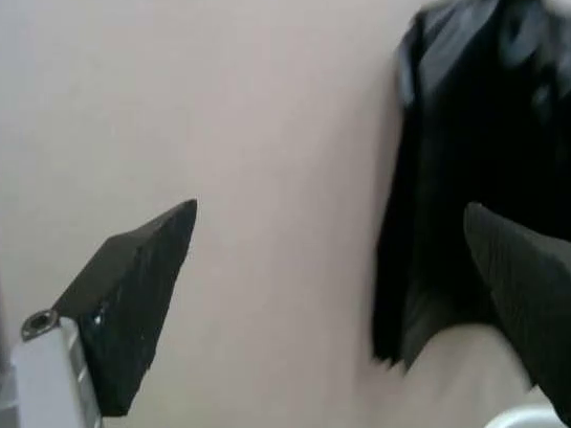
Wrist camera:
Q: Camera-to-spot near <351, 174> range in inches?
A: 17.3 inches
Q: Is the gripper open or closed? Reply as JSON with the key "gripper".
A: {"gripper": "open"}
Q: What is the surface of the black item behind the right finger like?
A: It is shiny and creased, with bright highlights.
Q: Between the point at <244, 417> and the point at <71, 257>, which is further from where the shot was taken?
A: the point at <244, 417>
Q: What's the distance to the point at <139, 66> from the camera position in inches?
A: 15.2 inches
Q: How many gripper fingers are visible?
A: Two gripper fingers are visible.
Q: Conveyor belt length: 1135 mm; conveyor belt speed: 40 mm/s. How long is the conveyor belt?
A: The conveyor belt is 1135 mm long.
